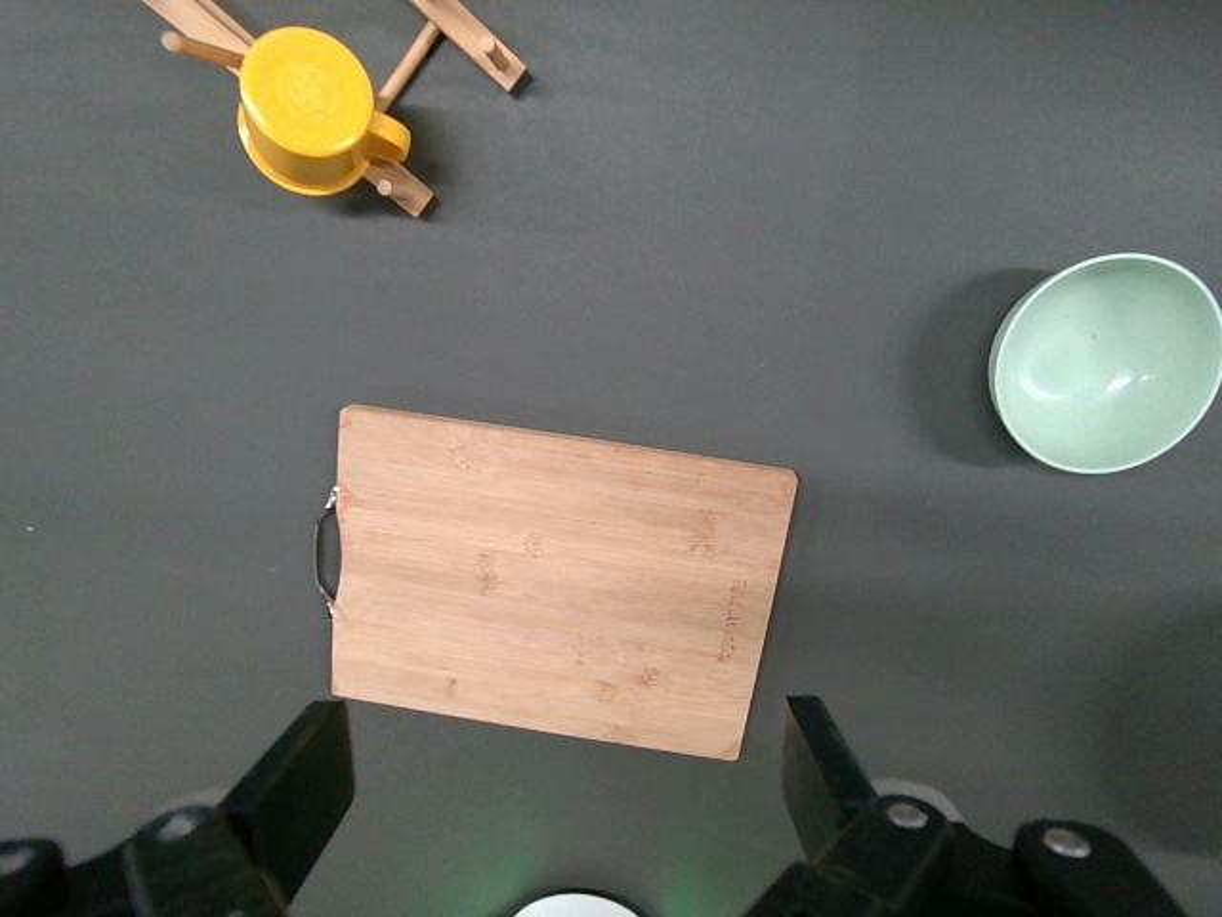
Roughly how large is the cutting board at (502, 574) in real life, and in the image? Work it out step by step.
Actual span ~ 32.4 cm
Edges: (342, 549), (769, 617)
Apparent span = sqrt((769 - 342)**2 + (617 - 549)**2) = 432 px
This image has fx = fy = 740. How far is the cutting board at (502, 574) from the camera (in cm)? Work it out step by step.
Depth = focal length * actual span / apparent span = 740 * 32.4 / 432 = 55.5 cm
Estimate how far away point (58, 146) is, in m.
0.508
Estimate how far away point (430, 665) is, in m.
0.580
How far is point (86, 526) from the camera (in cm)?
58.1
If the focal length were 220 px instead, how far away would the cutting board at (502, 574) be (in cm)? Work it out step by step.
Depth = focal length * actual span / apparent span = 220 * 32.4 / 432 = 16.5 cm
